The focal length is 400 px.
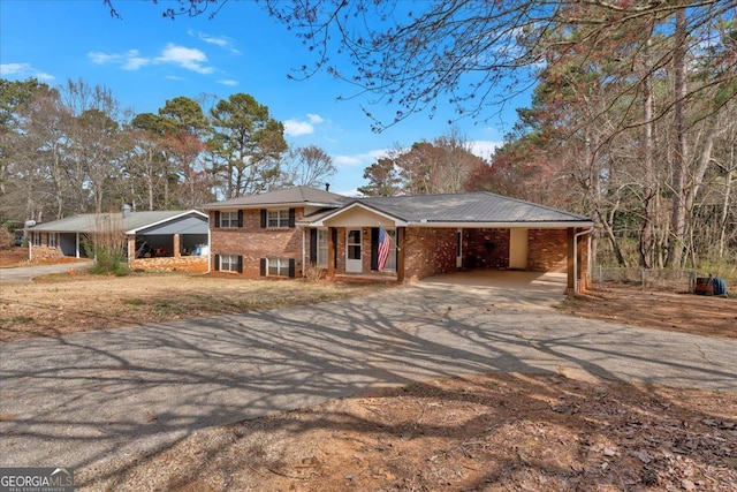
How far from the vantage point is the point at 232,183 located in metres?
36.3

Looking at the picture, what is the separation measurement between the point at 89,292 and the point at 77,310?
4.59 meters

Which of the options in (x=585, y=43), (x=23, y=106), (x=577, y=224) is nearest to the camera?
(x=585, y=43)

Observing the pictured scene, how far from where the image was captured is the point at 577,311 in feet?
31.9

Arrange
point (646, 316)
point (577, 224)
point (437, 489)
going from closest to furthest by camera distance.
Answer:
point (437, 489)
point (646, 316)
point (577, 224)

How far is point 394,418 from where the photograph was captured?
3.75 meters

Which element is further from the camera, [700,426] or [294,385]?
[294,385]

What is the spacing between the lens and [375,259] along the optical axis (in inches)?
653

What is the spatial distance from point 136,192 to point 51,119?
8.54 metres

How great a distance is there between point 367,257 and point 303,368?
11.6m

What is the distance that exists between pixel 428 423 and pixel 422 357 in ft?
7.57

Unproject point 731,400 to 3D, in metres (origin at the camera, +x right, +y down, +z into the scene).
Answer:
(3.86, 1.64, 4.20)

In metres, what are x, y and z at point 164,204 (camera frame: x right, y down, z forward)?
(-19.83, -4.02, 38.34)

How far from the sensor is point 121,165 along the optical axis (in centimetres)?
3678

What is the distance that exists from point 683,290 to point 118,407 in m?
16.7

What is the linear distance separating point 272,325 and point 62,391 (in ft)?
12.8

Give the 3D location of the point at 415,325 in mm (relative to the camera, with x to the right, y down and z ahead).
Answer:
(970, 1652, 8219)

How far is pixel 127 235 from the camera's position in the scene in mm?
24875

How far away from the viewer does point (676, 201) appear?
15.7 metres

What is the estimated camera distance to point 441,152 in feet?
104

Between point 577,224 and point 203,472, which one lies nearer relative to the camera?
point 203,472

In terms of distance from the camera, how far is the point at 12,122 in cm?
3941

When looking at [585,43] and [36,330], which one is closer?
[585,43]
